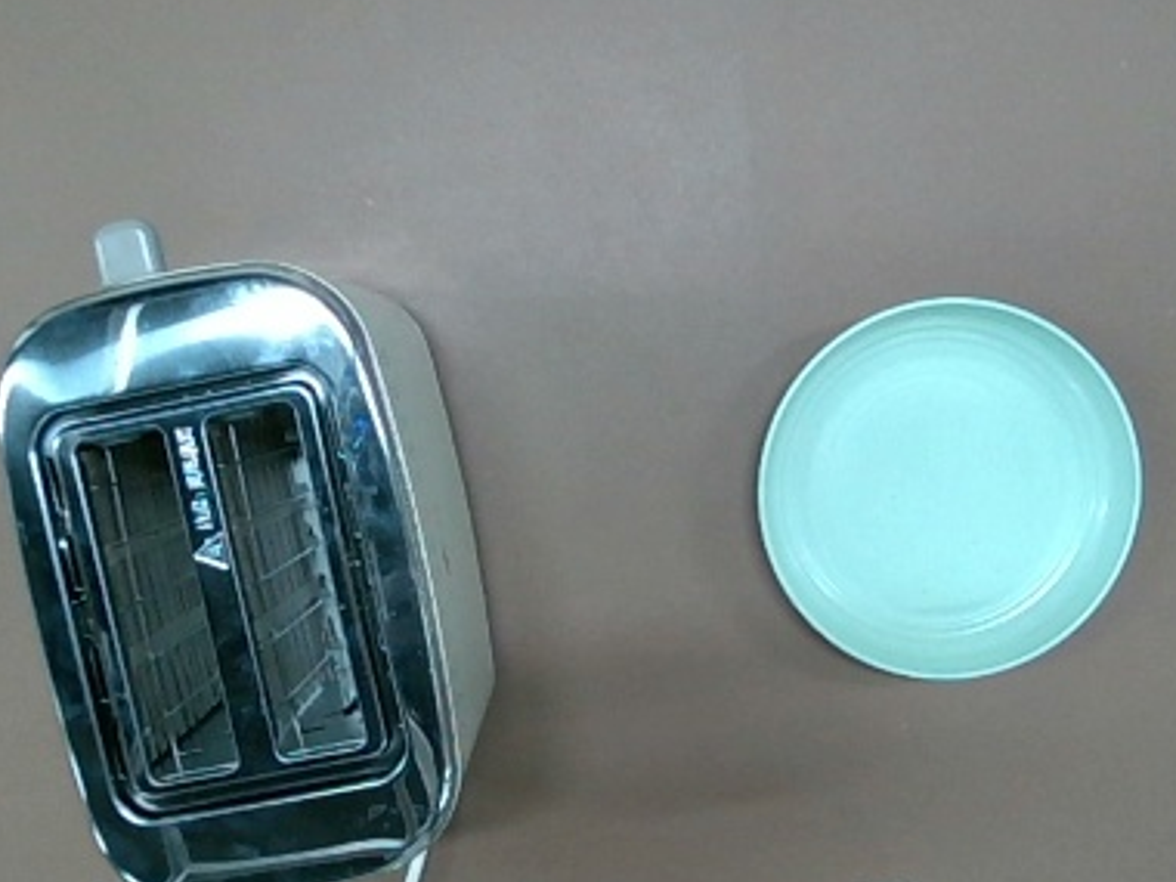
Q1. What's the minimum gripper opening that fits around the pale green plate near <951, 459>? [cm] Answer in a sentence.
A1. The physical width of the pale green plate near <951, 459> comes out to 19.8 centimetres.

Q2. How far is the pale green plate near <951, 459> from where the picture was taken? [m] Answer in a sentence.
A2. Measured from the camera, the pale green plate near <951, 459> is 0.635 metres away.

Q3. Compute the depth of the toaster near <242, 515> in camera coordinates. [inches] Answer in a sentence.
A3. In camera coordinates, the toaster near <242, 515> has a depth of 18.5 inches.

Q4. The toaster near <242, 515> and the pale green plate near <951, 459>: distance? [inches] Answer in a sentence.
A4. Measured point to point, the toaster near <242, 515> and the pale green plate near <951, 459> are 14.5 inches apart.

